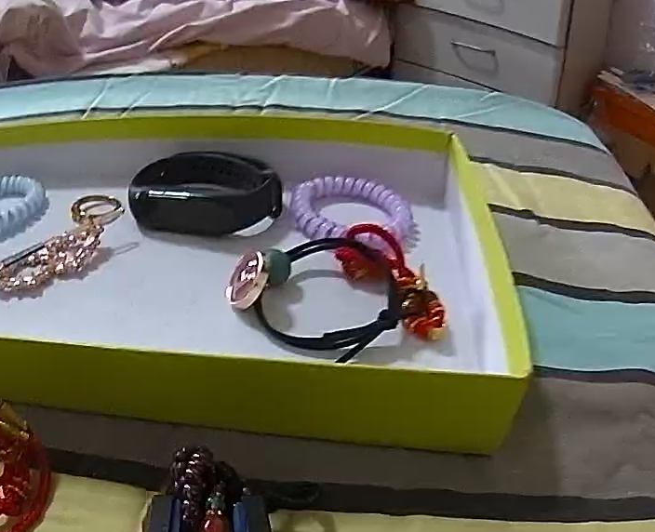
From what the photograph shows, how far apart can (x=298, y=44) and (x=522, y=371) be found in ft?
3.262

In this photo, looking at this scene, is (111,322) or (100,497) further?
(111,322)

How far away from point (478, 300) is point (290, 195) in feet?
0.341

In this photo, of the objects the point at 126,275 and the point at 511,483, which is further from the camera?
the point at 126,275

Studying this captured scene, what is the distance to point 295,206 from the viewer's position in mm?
244

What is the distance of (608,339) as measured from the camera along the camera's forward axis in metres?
0.202

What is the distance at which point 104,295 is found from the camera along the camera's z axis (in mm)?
201

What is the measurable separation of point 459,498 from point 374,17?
45.46 inches

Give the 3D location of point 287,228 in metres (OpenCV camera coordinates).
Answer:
(-0.016, -0.016, 0.242)

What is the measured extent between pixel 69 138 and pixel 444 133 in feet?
0.597

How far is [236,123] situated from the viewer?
263 millimetres

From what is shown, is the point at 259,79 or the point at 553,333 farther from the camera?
the point at 259,79

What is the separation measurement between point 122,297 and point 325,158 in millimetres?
117

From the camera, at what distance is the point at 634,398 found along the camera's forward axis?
0.178 meters

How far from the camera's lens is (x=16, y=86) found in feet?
1.281

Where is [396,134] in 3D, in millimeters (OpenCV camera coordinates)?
(33, -61, 261)

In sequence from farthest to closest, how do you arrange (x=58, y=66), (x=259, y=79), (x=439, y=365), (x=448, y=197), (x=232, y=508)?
1. (x=58, y=66)
2. (x=259, y=79)
3. (x=448, y=197)
4. (x=439, y=365)
5. (x=232, y=508)

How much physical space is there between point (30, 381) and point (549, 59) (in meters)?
1.139

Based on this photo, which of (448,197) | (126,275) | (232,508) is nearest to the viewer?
(232,508)

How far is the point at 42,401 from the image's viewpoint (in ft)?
0.511

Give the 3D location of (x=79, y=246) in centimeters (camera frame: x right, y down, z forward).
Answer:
(-10.0, -1.0, 21.8)

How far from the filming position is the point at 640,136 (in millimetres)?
1169

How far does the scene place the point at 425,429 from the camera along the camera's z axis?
151 mm
